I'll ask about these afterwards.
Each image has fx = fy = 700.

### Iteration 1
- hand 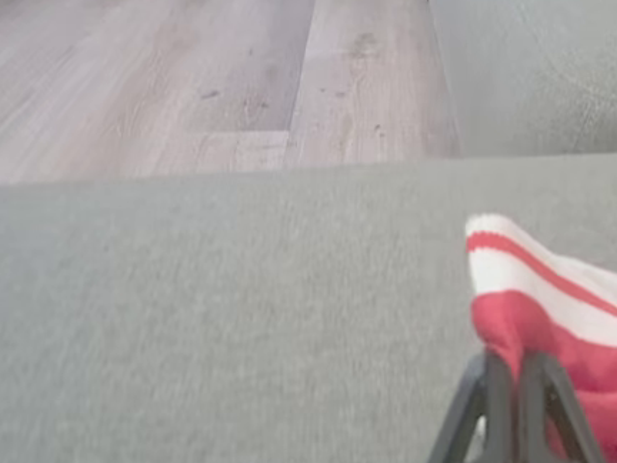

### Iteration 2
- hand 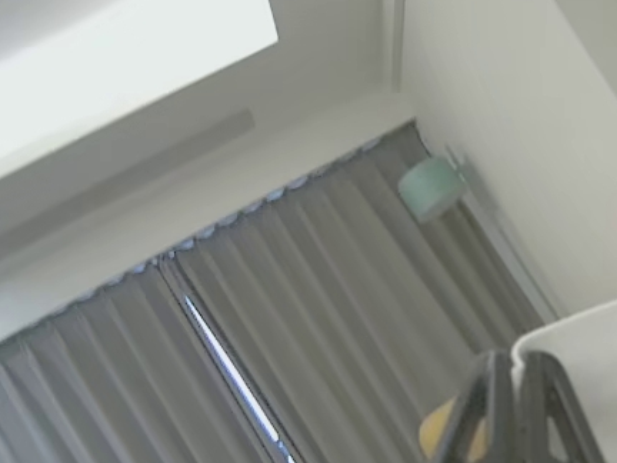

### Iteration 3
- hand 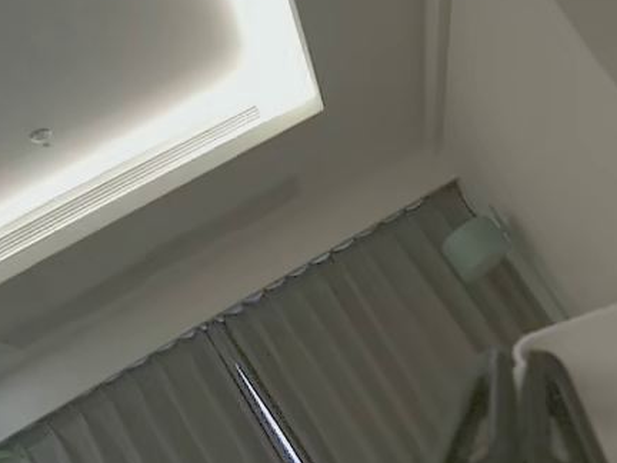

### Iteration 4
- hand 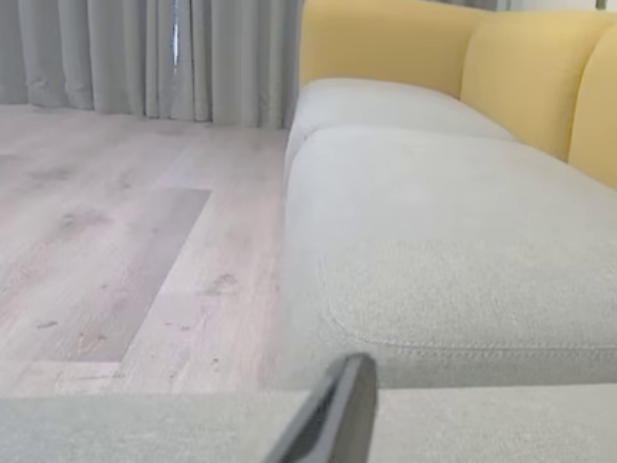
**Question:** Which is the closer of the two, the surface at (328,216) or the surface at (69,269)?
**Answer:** The surface at (328,216) sits closer.

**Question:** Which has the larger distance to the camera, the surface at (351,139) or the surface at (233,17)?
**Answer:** The surface at (233,17) is further.

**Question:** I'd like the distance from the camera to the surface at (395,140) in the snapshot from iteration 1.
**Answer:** Roughly 1.161 m.

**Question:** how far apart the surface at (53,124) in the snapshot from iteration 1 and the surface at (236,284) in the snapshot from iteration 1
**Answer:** approx 1.101 m

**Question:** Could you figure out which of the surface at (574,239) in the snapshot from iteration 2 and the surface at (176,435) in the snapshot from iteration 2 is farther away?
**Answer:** It would be the surface at (176,435) in the snapshot from iteration 2.

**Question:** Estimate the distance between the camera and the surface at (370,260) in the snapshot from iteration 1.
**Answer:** It's roughly 0.273 m from the lens.

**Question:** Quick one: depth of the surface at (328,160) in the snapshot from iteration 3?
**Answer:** Roughly 3.587 m from the viewpoint.

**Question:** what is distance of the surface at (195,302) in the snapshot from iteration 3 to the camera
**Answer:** Roughly 3.796 m.

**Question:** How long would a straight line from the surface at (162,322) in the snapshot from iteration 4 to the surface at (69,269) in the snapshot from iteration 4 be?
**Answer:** 0.342 m

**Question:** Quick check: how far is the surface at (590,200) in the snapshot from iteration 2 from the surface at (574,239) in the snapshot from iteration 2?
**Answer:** ~0.331 m

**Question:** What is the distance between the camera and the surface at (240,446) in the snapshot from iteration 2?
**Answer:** 3.573 m.

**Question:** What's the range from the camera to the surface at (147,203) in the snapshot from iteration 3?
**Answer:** It's roughly 3.144 m from the lens.

